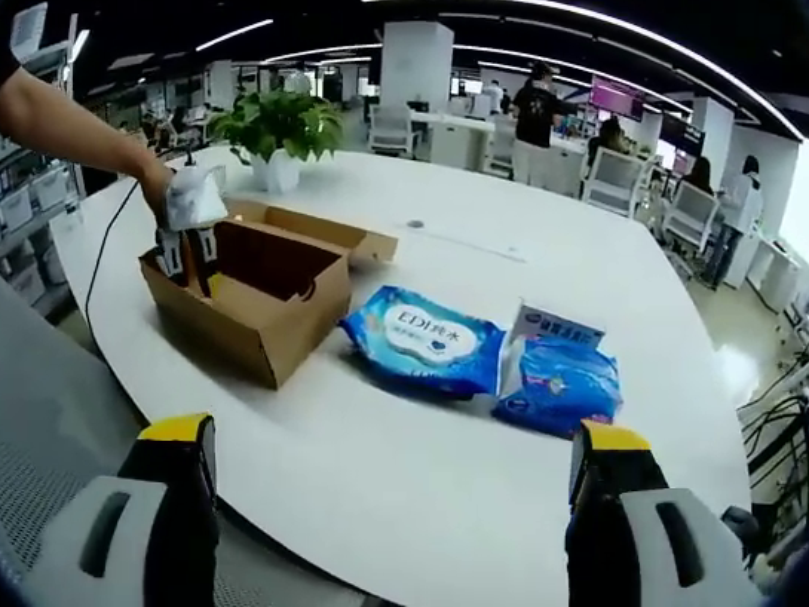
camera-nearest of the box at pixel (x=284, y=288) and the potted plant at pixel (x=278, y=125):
the box
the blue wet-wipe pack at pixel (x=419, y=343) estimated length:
0.173 m
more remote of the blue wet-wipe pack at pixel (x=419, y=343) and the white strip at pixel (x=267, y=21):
the white strip
